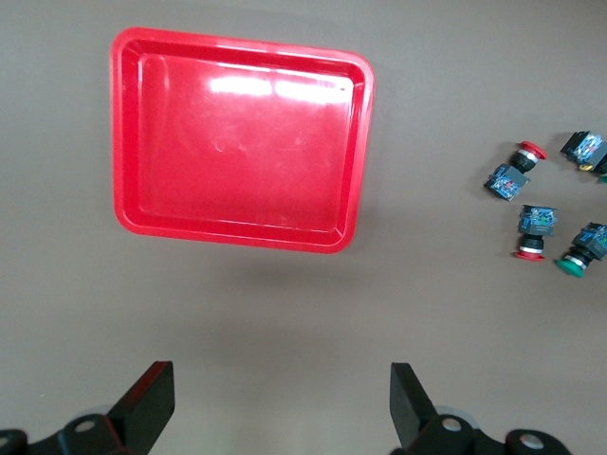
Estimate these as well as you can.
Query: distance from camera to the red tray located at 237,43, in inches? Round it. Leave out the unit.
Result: 18
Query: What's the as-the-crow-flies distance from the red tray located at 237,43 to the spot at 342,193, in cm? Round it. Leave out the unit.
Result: 23
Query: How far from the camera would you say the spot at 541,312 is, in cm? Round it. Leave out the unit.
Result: 57
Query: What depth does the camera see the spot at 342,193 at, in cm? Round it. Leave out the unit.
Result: 52
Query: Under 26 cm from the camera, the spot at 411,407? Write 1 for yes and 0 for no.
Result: 1
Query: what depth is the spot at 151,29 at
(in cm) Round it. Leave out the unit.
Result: 44
